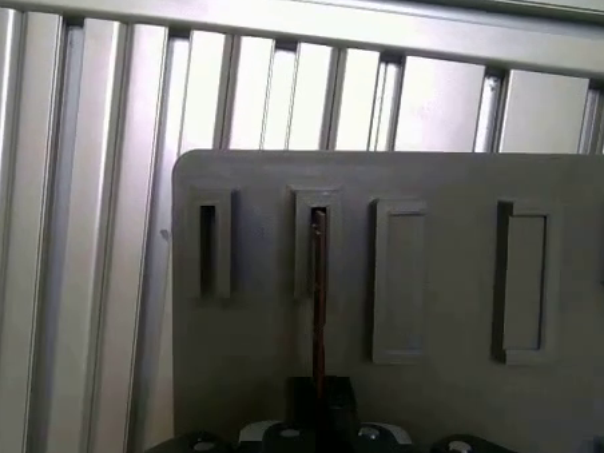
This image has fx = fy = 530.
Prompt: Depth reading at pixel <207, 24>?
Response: Approx. 19.3 cm

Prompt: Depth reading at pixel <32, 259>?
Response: Approx. 19.6 cm

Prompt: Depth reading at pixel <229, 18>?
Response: Approx. 19.3 cm

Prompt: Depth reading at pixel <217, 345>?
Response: Approx. 19.3 cm

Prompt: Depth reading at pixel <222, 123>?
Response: Approx. 19.7 cm

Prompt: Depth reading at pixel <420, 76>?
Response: Approx. 19.9 cm

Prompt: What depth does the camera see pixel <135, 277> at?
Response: Approx. 19.8 cm

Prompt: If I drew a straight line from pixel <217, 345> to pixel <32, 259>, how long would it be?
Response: Approx. 7.8 cm

